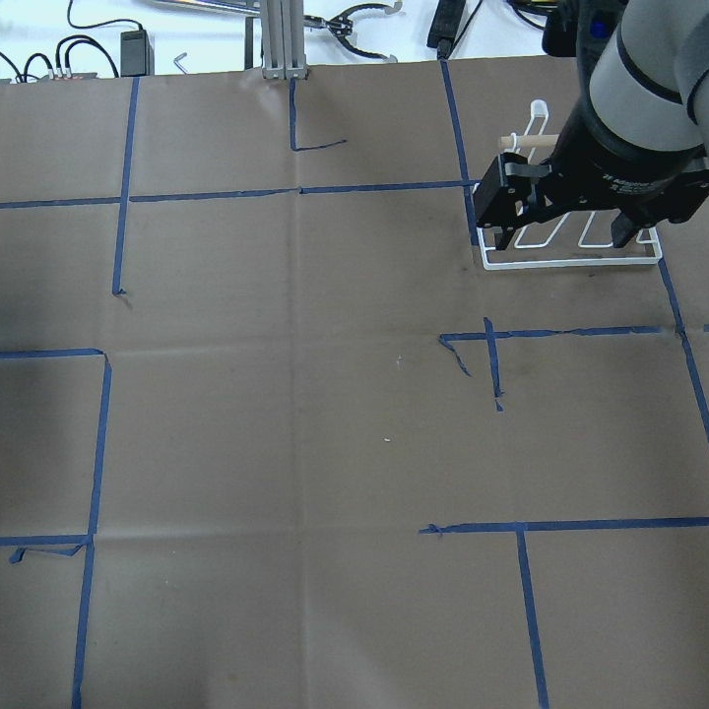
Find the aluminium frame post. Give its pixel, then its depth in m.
(283, 53), 1.027 m
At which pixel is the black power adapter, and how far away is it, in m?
(136, 52), 1.208 m
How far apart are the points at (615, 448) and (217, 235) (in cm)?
57.4
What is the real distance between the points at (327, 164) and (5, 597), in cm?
70.1
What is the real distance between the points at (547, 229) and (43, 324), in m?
0.686
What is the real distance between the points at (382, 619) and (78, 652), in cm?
33.1
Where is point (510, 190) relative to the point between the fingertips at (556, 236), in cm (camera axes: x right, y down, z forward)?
-6.8, -1.5, -9.3
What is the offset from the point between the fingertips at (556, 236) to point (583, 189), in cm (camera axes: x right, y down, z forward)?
-3.2, -0.9, -12.2
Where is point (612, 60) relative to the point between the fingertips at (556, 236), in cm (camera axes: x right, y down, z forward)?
-5.0, -5.7, -19.6
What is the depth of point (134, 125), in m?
1.048
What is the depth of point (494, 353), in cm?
86.4
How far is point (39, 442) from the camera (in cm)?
85.3
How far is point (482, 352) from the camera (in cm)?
86.4
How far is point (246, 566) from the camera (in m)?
0.773
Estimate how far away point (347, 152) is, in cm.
100.2
